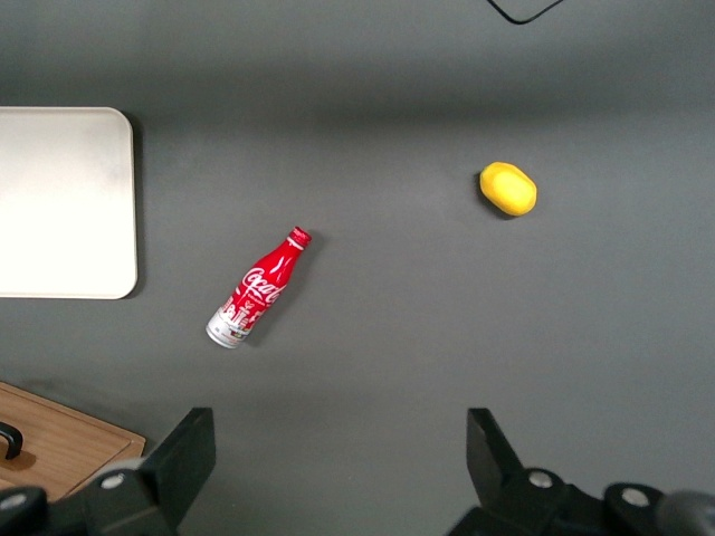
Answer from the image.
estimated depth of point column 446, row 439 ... 624 mm.
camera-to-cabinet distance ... 566 mm.
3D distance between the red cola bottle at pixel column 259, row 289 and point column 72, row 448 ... 327 mm.
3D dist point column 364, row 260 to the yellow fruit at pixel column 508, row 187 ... 213 mm.
